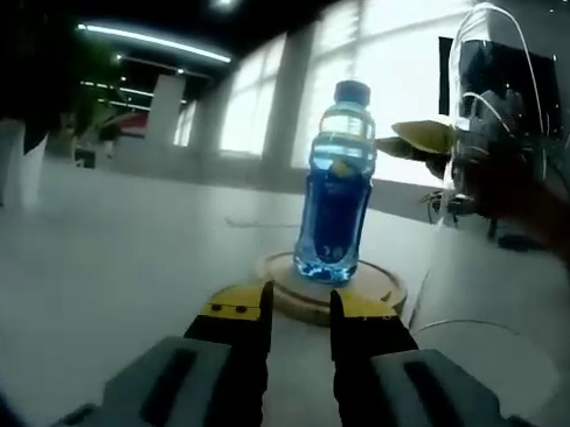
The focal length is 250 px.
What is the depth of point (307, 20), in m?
2.660
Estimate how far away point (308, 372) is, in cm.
12.3
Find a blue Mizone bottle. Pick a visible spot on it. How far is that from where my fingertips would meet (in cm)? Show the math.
Where the fingertips would meet: pixel (308, 275), depth ≈ 12.4 cm
Blue Mizone bottle: pixel (343, 153), depth ≈ 22.6 cm
Ahead = object depth - fingertip depth = 22.6 - 12.4 = 10.2 cm
Right of the fingertips ≈ 3.1 cm
Down from the fingertips ≈ -7.5 cm
Straight-line distance = sqrt(ahead^2 + right^2 + down^2) = sqrt(10.2^2 + 3.1^2 + (-7.5)^2) = 13.0 cm
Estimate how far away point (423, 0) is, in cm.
145.0
